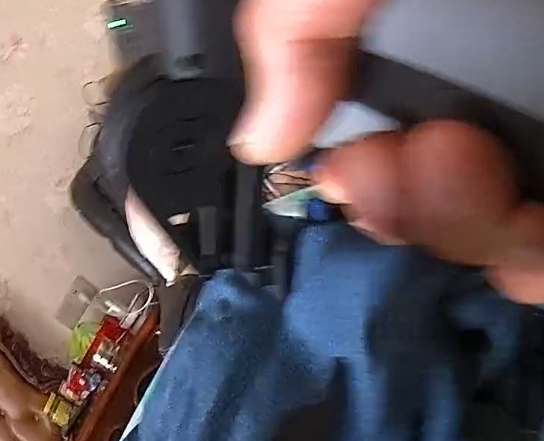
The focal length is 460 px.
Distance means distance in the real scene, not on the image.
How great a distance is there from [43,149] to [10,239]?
1.019 ft

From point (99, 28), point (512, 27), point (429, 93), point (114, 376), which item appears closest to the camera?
point (512, 27)

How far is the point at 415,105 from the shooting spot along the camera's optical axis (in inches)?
2.92

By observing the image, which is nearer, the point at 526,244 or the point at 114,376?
the point at 526,244

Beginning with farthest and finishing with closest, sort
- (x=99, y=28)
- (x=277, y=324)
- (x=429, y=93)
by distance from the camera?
(x=99, y=28), (x=277, y=324), (x=429, y=93)

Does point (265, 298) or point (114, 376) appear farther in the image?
point (114, 376)

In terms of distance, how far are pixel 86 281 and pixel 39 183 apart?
366 mm

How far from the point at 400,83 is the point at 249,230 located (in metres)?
0.097

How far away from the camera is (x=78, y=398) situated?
1.240 m

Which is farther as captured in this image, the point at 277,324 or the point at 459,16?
the point at 277,324

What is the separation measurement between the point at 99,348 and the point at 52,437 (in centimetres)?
46.6

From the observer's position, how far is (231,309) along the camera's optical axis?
22.6 cm

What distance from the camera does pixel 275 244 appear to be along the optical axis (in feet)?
0.583

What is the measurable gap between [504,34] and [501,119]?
0.043 ft

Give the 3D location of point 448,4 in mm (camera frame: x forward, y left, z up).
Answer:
(56, -23, 31)

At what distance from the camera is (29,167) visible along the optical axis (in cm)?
141.0

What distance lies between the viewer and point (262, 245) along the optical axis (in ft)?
0.561

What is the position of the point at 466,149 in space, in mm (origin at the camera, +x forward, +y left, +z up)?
(64, -28, 11)

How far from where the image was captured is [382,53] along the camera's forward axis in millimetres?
73

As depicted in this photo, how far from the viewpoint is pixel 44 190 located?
4.681 feet

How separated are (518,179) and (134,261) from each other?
128.1cm

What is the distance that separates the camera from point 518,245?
6.5cm

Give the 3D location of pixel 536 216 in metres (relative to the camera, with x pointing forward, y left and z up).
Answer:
(0.062, -0.040, 0.001)
